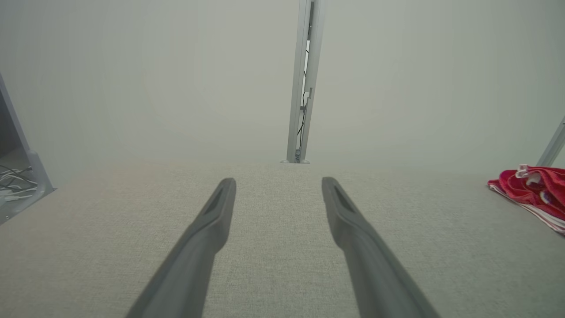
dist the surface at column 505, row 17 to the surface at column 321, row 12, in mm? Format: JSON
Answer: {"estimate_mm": 561}
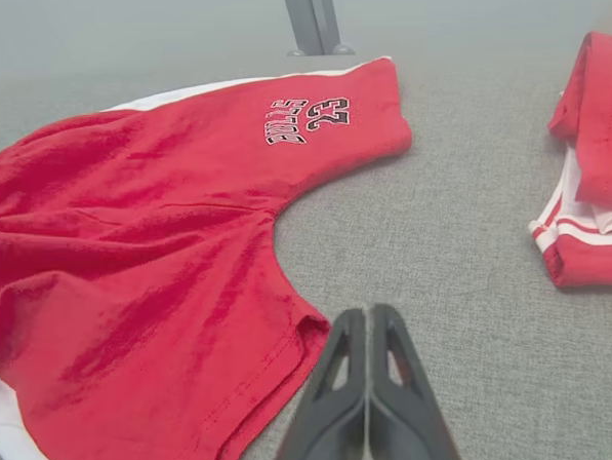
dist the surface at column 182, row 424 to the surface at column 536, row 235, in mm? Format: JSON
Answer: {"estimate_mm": 192}
